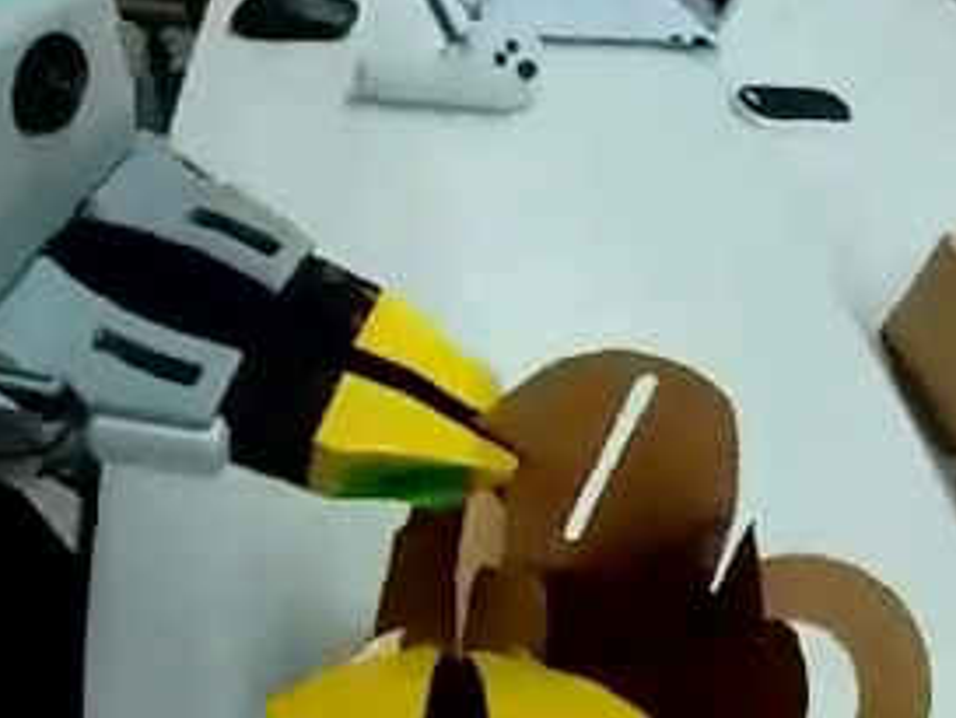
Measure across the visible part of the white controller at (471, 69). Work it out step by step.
Real span ≈ 12.4 cm
Edge pixels: (357, 60), (535, 74)
Span in the image = √((535 − 357)² + (74 − 60)²) = 179 px
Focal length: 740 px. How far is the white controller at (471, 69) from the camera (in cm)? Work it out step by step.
Depth = focal length × real span / span in the image = 740 × 12.4 / 179 = 51.3 cm
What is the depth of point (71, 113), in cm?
14.7
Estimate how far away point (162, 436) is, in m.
0.15
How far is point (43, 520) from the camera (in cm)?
42.0
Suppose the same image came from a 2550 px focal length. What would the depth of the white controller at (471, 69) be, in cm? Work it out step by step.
Depth = focal length × real span / span in the image = 2550 × 12.4 / 179 = 176.6 cm
